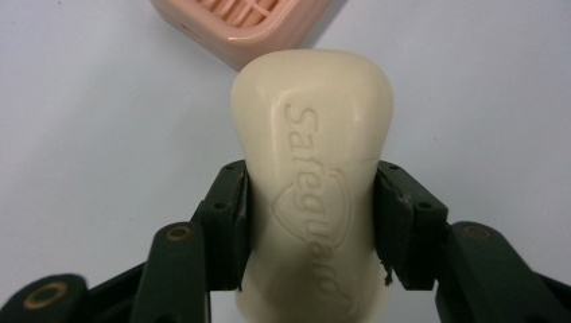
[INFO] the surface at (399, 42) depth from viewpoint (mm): 155
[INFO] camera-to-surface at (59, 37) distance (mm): 166
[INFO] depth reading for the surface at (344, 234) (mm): 80
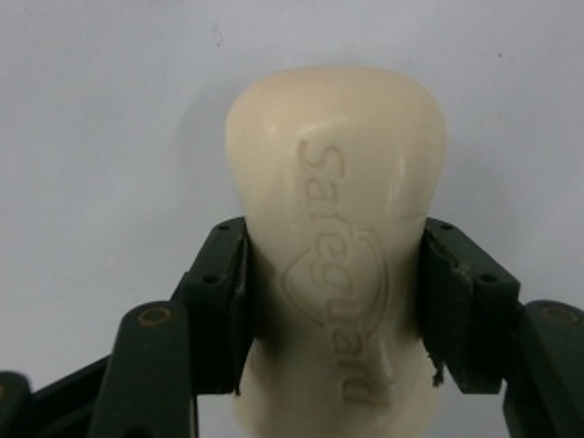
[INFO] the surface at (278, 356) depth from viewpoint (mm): 84
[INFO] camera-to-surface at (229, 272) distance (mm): 76
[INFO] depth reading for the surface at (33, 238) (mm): 125
